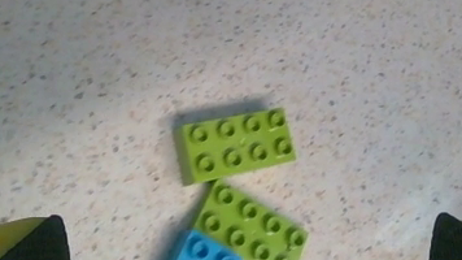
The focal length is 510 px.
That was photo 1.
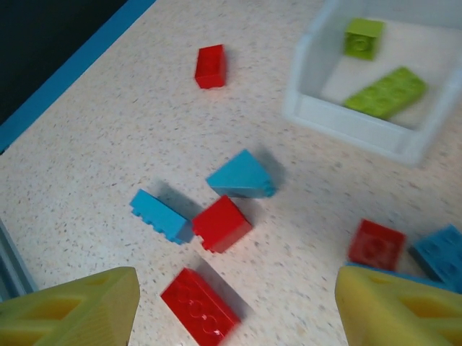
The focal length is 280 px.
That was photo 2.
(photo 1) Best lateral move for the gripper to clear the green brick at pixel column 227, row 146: right.
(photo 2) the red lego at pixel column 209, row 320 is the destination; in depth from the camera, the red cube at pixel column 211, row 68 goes closer
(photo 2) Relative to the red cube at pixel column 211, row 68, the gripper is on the right.
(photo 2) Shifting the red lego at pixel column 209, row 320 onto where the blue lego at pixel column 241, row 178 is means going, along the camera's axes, 26 millimetres right, 111 millimetres up and 29 millimetres forward.
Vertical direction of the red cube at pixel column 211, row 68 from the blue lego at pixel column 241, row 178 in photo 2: up
